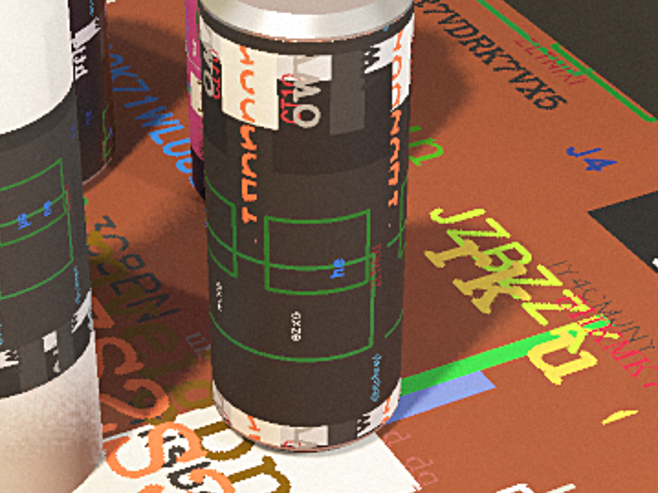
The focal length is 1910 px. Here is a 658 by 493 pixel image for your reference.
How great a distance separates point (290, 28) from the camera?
448mm

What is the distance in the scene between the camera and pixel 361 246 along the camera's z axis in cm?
48.5

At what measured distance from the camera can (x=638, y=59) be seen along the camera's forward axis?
1.202 metres

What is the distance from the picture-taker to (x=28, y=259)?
461 millimetres

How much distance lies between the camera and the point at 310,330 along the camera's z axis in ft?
1.623

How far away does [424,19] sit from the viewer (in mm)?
737

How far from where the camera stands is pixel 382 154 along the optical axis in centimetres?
47.4

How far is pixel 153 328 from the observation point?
570 mm
